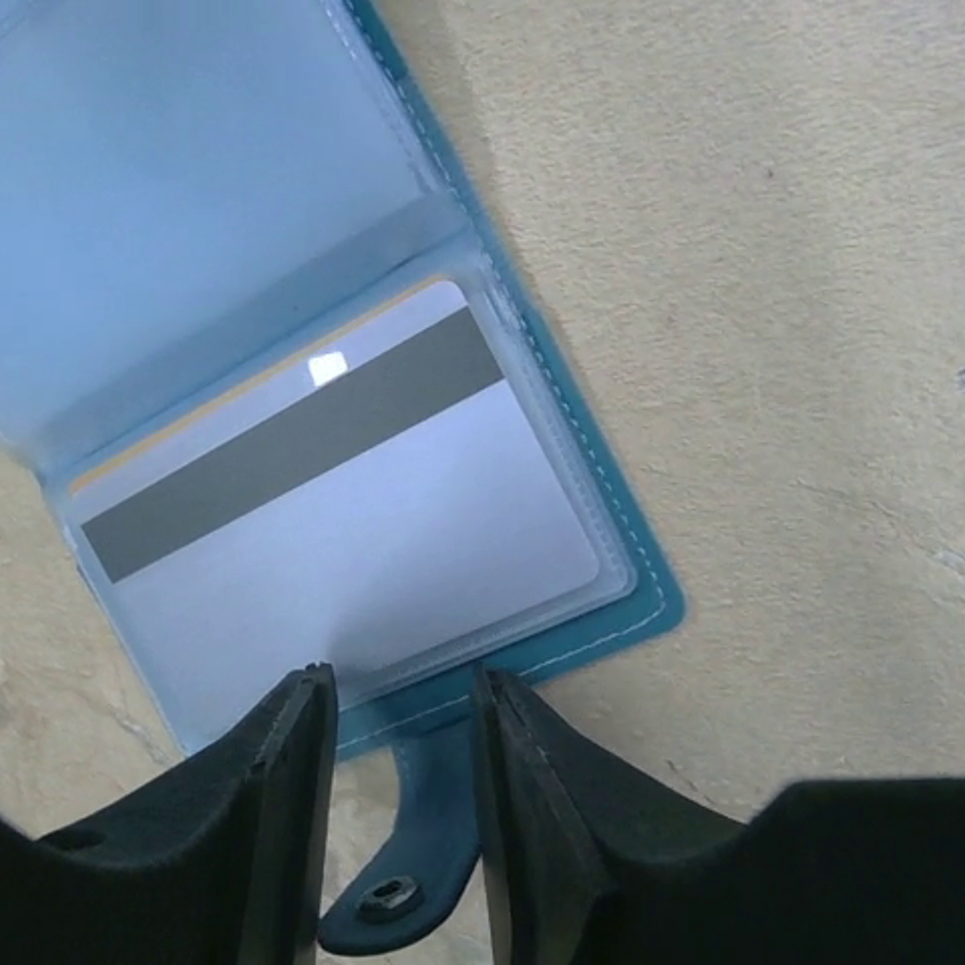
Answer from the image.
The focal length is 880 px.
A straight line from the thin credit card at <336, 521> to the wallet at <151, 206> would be 5.9 centimeters long.
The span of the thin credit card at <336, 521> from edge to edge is 5.6 centimeters.
